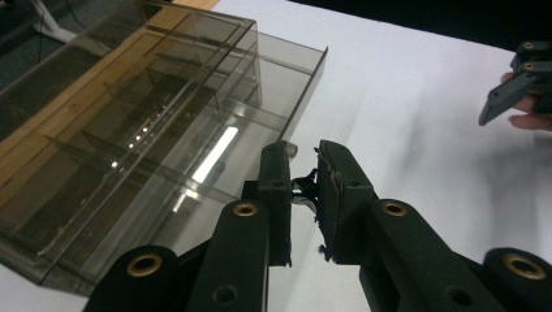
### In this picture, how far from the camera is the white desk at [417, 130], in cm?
From the lens, the white desk at [417, 130] is about 31.4 cm away.

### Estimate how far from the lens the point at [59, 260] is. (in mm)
In this image, the depth of the point at [59, 260] is roughly 138 mm.

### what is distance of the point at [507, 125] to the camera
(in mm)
The point at [507, 125] is at a depth of 318 mm.

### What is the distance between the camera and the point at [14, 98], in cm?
The estimated depth of the point at [14, 98] from the camera is 20.9 cm.

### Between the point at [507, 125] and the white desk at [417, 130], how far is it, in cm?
The 3D distance between the white desk at [417, 130] and the point at [507, 125] comes to 10.5 cm.

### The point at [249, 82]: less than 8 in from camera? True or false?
false

